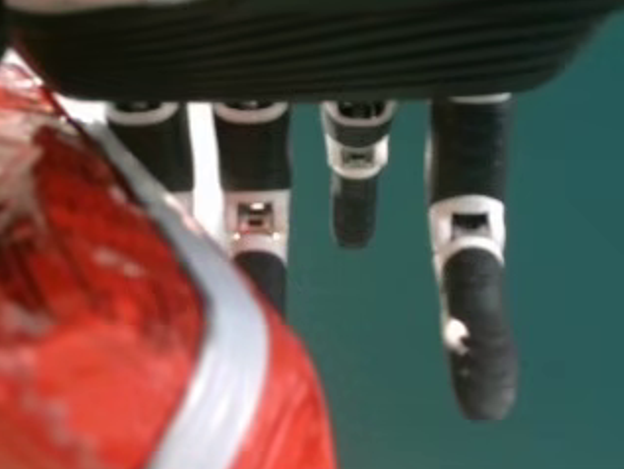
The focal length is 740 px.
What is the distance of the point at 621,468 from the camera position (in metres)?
0.439

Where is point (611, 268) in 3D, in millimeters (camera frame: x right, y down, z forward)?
(207, 22, 490)

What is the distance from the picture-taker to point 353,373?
21.29 inches

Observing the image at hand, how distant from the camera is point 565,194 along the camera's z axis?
523 mm

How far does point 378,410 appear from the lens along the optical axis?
0.522m

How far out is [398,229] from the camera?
568 mm

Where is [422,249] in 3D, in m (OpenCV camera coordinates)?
(0.083, 0.010, 0.555)

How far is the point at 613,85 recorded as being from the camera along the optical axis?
534 millimetres

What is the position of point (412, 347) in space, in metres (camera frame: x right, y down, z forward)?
(0.073, 0.081, 0.530)

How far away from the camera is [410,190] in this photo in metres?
0.574

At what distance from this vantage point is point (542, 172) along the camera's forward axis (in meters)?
0.536

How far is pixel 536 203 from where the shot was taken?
52.9cm
